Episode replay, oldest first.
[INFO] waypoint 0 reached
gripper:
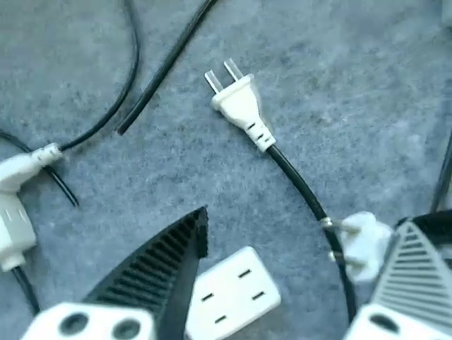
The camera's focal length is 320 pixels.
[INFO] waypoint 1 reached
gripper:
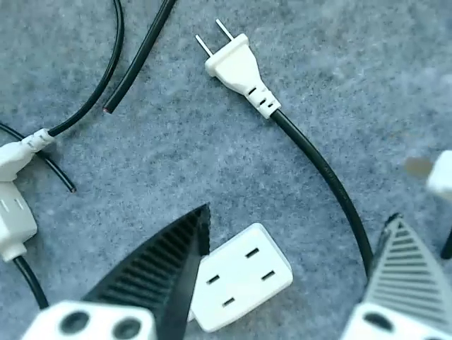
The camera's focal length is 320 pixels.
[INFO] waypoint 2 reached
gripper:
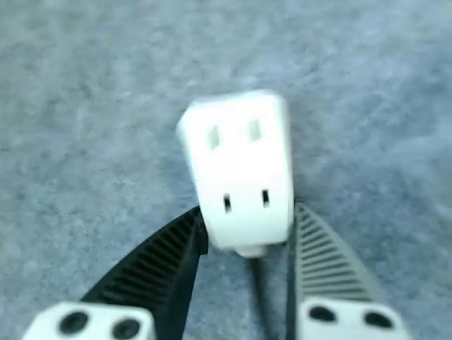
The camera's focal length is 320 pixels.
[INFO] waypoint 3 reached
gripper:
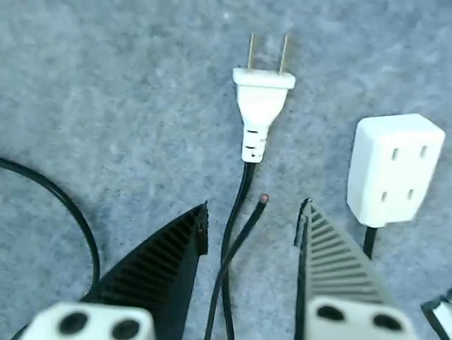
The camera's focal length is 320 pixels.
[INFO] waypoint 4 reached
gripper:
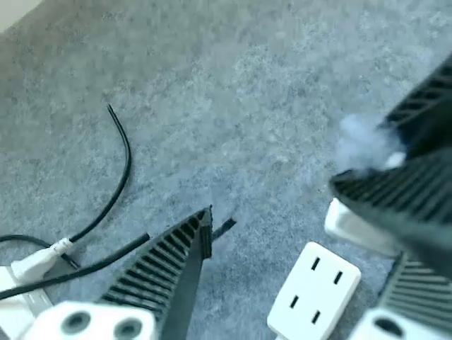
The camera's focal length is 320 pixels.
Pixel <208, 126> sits 23.1 centimetres from the camera.
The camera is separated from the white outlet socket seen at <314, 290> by 15.9 centimetres.
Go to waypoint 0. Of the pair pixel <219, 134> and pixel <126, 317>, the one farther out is pixel <219, 134>.
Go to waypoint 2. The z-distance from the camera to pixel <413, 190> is 10.2 centimetres.
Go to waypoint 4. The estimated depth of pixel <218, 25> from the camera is 26.0 centimetres.
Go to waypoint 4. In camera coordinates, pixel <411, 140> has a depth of 7.8 centimetres.
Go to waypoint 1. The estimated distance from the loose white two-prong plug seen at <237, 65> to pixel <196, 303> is 11.2 centimetres.
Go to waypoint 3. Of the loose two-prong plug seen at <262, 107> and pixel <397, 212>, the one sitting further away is pixel <397, 212>.
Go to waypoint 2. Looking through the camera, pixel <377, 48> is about 8.7 centimetres away.
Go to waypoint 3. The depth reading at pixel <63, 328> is 7.0 centimetres.
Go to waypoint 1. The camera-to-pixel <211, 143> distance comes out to 16.4 centimetres.
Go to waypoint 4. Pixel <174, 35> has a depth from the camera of 27.3 centimetres.
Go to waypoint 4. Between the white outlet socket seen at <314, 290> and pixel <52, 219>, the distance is 20.1 centimetres.
